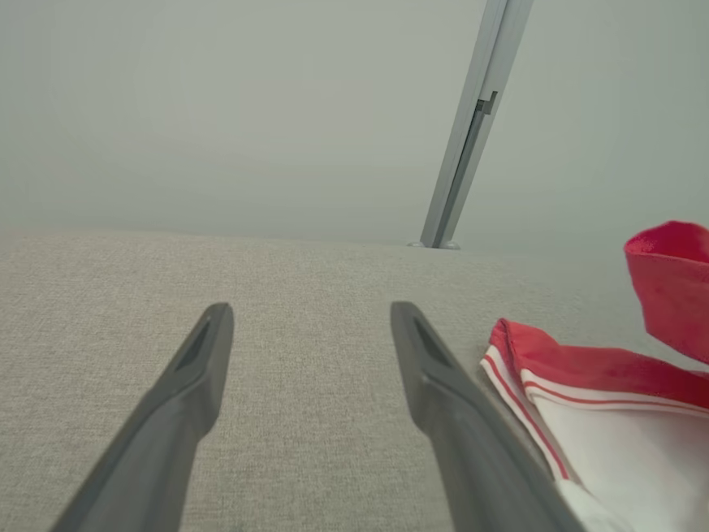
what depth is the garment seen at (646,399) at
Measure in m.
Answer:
Roughly 0.238m.
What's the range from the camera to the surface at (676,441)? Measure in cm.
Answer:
That's 22.0cm.
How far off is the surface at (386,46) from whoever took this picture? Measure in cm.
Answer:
Roughly 60.0cm.
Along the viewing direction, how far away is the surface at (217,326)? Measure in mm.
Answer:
Somewhere near 89mm.
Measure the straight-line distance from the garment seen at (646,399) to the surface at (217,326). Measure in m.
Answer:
Just about 0.261m.
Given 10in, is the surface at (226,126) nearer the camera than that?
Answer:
No.
